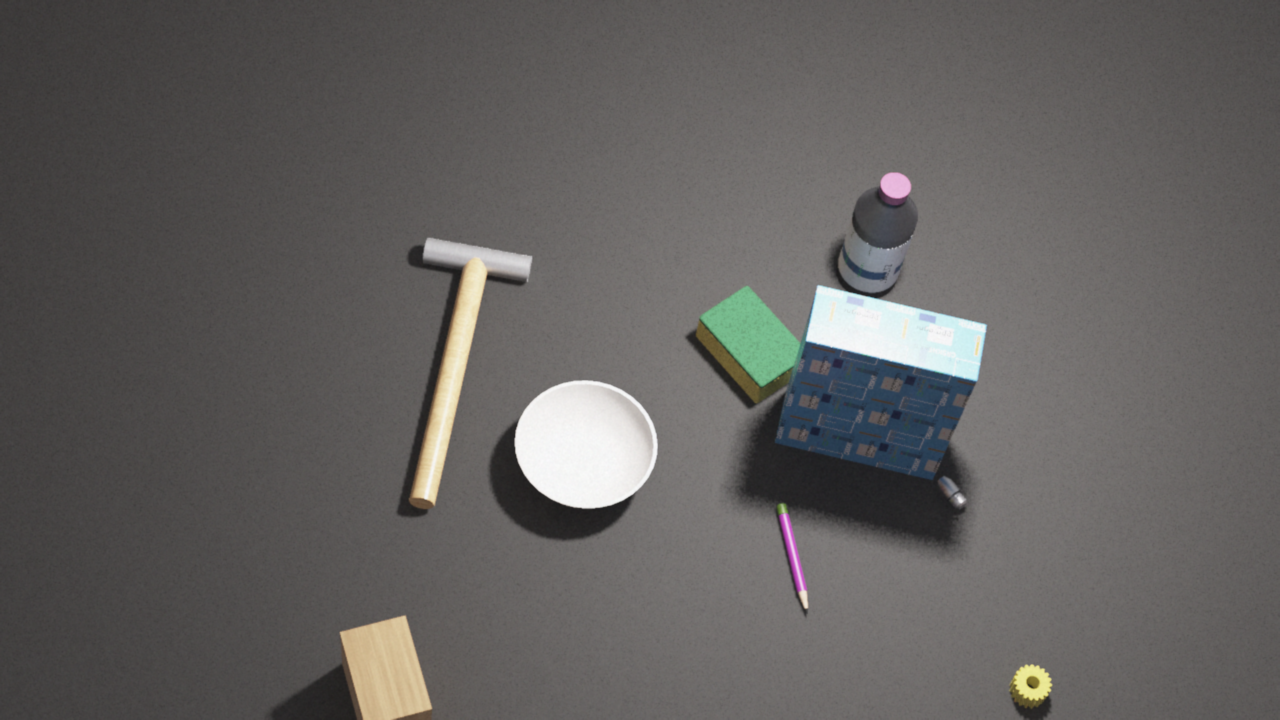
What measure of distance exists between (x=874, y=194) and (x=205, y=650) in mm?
797

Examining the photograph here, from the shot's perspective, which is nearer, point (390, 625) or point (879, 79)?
point (390, 625)

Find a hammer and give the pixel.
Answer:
[456, 349]

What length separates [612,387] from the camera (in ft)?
7.565

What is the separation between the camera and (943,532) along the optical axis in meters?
2.307

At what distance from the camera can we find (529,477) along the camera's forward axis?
224.9 centimetres

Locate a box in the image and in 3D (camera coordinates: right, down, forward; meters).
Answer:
(879, 382), at (0.228, 0.021, 2.191)

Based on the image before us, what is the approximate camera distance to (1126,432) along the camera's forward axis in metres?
2.381

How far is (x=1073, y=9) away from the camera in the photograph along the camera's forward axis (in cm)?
264.6

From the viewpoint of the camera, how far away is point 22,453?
2261 millimetres

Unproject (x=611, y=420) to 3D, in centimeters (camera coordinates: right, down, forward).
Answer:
(-2.9, 6.1, 232.0)

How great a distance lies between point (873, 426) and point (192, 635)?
0.688 meters

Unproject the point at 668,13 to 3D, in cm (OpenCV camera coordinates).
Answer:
(3.2, -39.0, 259.3)

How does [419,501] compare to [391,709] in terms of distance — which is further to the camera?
[419,501]

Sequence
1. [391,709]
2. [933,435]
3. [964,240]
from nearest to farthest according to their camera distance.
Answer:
1. [391,709]
2. [933,435]
3. [964,240]

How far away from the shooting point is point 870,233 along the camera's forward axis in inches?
91.73

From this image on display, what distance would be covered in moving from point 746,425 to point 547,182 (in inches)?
13.87

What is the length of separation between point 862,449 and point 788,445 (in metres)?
0.077

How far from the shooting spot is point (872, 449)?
2306mm
